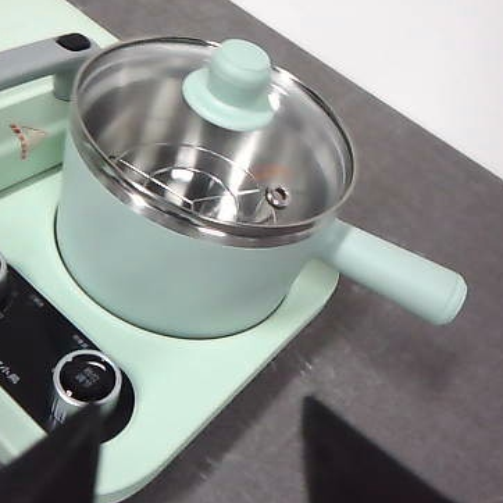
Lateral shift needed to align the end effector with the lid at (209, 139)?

right 0.4 cm

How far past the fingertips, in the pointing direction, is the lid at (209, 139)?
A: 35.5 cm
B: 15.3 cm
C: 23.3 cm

C

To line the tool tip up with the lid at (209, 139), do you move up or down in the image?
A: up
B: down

A

